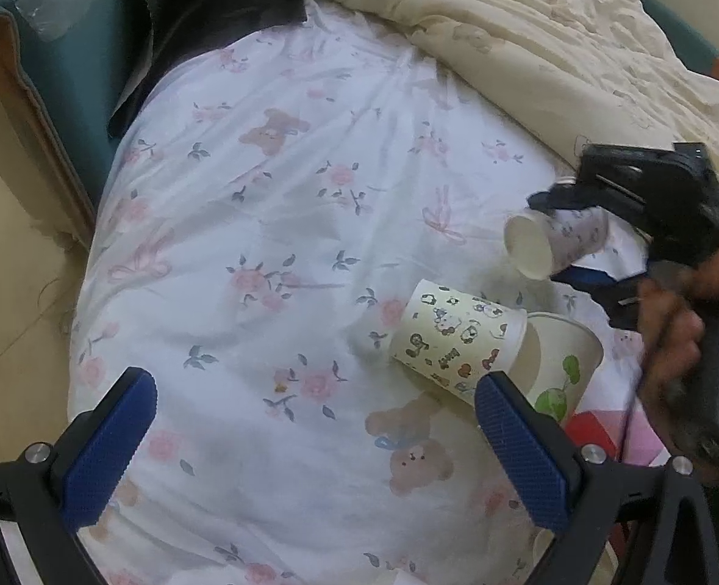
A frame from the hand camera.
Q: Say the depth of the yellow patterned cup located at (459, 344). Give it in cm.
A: 20.6
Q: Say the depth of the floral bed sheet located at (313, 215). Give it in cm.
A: 28.6
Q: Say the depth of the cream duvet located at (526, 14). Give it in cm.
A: 42.7
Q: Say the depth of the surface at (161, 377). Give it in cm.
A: 20.3
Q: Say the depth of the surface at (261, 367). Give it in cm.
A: 22.9
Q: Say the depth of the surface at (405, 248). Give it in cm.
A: 29.0
